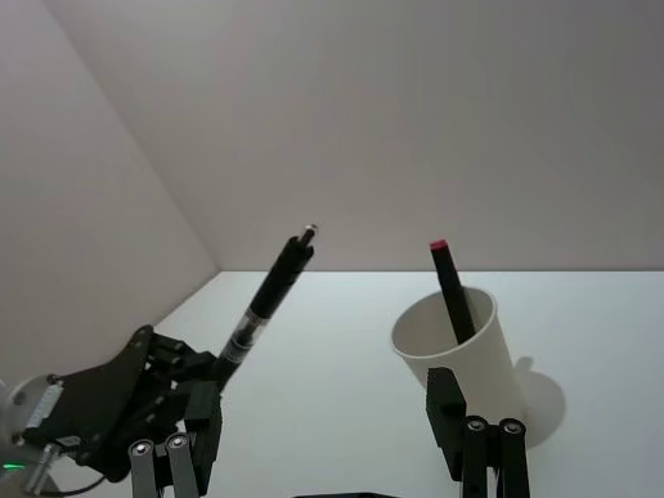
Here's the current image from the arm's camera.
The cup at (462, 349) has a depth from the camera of 38.2cm.
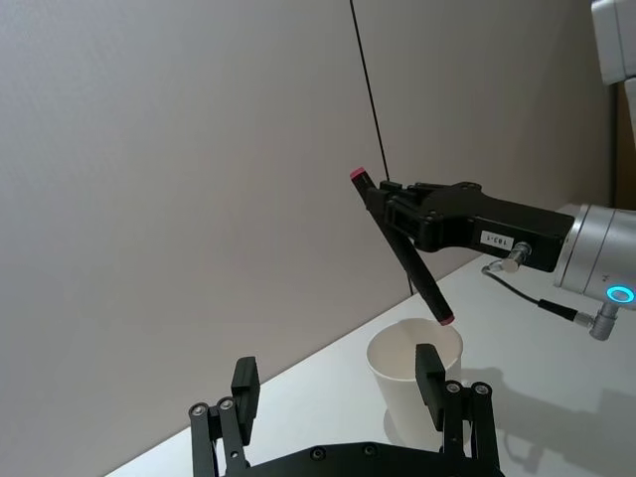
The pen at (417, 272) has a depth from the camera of 30.7cm.
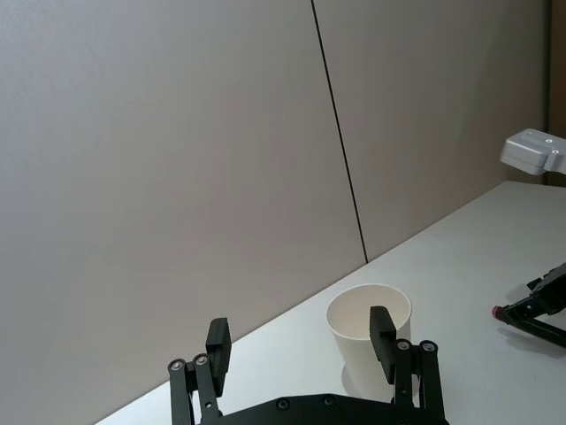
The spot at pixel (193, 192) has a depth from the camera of 46.0cm.
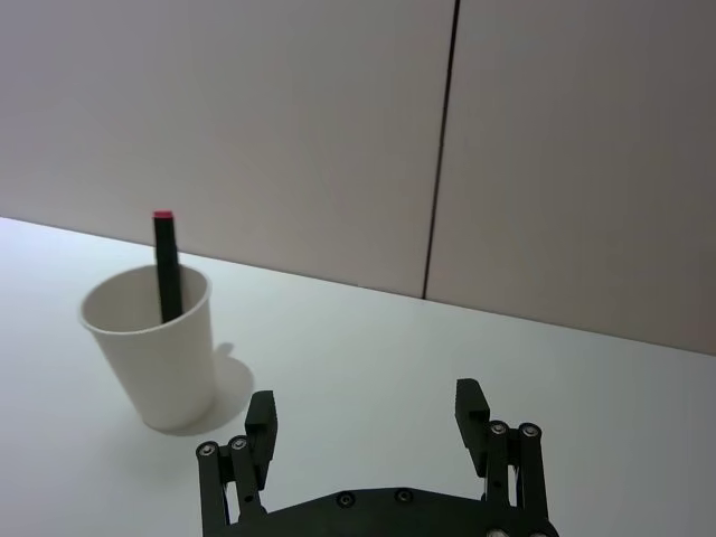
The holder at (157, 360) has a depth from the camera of 30.4cm.
